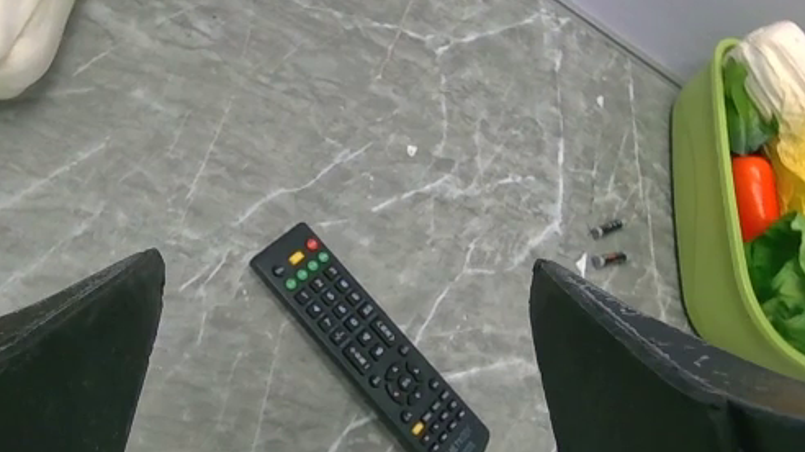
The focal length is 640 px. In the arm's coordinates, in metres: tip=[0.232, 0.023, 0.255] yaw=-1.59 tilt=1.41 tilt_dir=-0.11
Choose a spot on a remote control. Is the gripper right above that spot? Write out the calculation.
Remote control: pixel (432, 423)
Spot straight below the gripper: (148, 423)
Gap right in the picture ≈ 0.163 m
Gap up in the picture ≈ 0.010 m
Picture right, in the arm's axes = (cos(yaw), sin(yaw)) = (cos(-1.59), sin(-1.59)) = (-0.019, -1.000)
Picture up, in the arm's axes = (-sin(yaw), cos(yaw)) = (1.000, -0.019)
Move = gap right * picture right + gap up * picture up = 0.163 * (-0.019, -1.000) + 0.010 * (1.000, -0.019) = (0.007, -0.163) m
New position = tip + move = (0.232, 0.023) + (0.007, -0.163) = (0.239, -0.140) m
Distance to move = sqrt(0.007^2 + (-0.163)^2) = 0.163 m
Lined up (within 0.02 m)? 0.163 >= 0.02, so no
